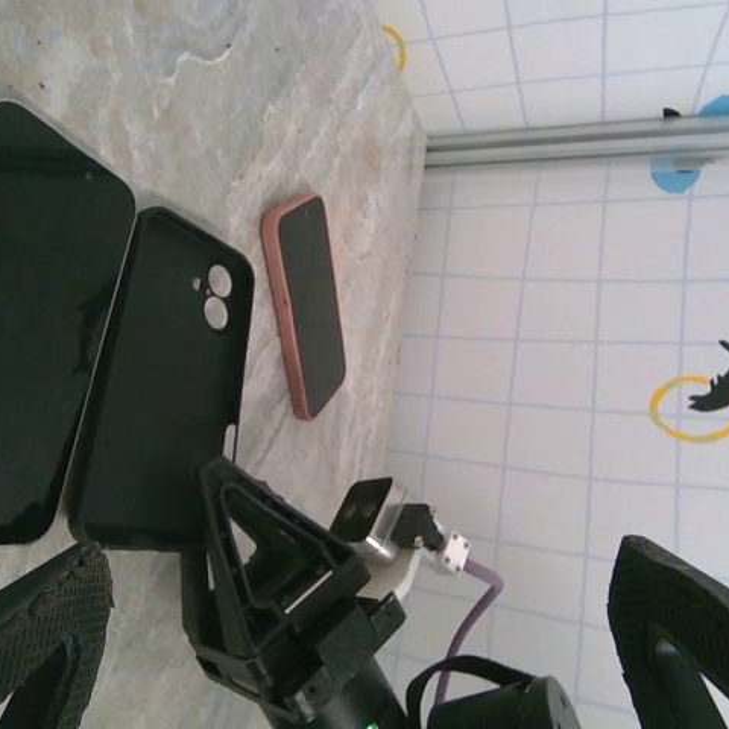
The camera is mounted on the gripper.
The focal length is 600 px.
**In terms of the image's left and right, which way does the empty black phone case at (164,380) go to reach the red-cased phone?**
Right

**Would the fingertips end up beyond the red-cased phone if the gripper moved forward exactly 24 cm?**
No

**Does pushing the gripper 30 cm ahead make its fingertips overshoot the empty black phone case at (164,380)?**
Yes

